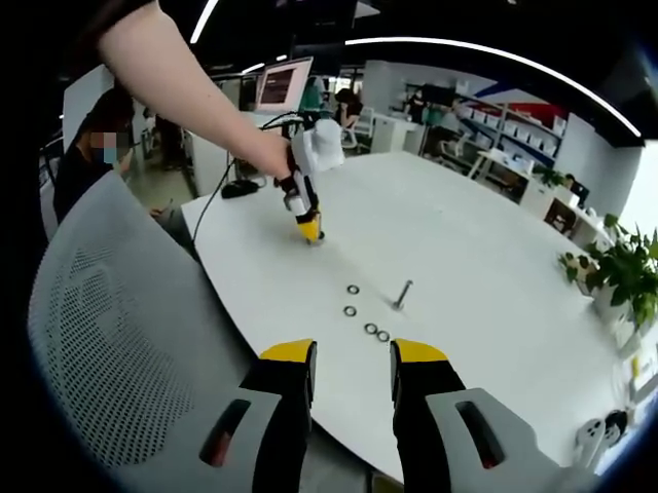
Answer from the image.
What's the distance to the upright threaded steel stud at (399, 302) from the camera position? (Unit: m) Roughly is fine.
0.3 m
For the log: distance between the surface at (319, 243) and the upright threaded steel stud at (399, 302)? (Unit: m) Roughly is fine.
0.2 m
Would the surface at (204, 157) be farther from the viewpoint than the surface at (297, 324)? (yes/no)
yes
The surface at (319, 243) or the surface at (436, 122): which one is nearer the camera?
the surface at (319, 243)
